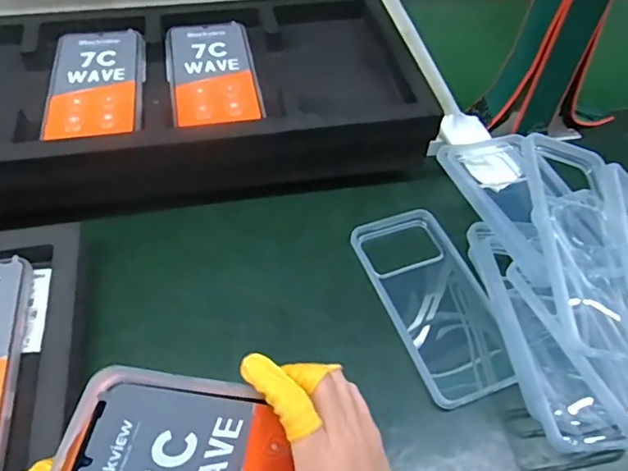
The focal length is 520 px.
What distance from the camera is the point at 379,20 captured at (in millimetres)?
548

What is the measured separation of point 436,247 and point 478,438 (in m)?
0.16

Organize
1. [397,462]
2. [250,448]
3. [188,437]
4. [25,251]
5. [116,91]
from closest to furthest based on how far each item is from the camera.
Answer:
1. [188,437]
2. [250,448]
3. [397,462]
4. [25,251]
5. [116,91]

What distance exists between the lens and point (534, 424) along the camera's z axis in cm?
37.1

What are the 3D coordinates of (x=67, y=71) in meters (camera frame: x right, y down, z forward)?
(-0.225, -0.150, 0.480)

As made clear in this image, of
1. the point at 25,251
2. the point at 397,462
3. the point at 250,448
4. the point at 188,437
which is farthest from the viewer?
the point at 25,251

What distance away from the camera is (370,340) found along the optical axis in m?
0.41

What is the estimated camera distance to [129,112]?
1.478ft

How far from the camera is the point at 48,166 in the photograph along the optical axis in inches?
16.11

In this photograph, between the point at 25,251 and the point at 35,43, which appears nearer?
the point at 25,251

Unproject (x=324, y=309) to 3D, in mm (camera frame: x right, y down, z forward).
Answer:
(8, 60, 423)

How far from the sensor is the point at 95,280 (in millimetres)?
427

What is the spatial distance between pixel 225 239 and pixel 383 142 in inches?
6.42

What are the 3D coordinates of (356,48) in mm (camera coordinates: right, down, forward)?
(43, -189, 529)

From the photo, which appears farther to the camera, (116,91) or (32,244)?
(116,91)

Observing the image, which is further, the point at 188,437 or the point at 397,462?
the point at 397,462

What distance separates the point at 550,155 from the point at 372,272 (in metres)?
0.17

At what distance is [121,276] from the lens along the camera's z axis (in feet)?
1.42

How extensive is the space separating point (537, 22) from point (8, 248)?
484mm

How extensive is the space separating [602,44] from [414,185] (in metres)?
0.73

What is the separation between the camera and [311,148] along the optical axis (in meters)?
0.45

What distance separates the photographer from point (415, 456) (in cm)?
35.5

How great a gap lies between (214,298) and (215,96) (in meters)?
0.18
